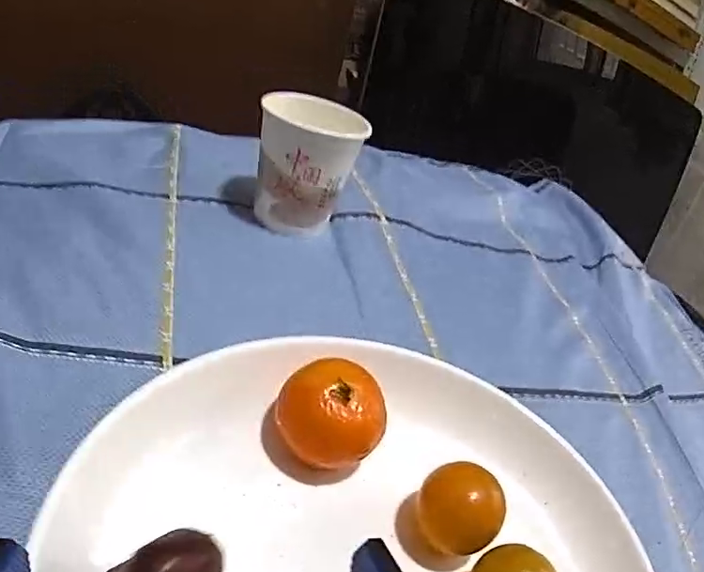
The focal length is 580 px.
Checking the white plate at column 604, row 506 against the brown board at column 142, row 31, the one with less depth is the white plate.
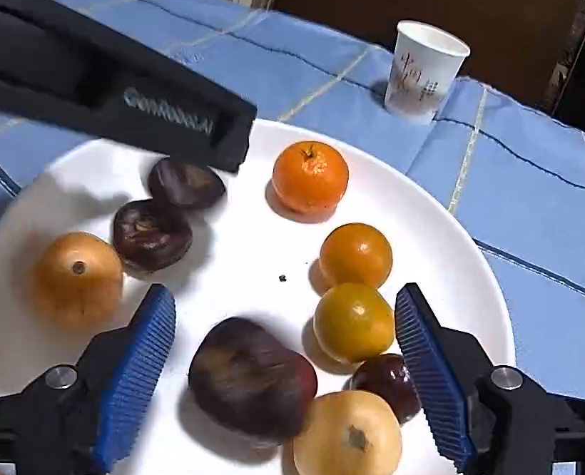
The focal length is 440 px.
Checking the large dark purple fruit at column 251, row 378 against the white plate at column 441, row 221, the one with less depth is the large dark purple fruit.
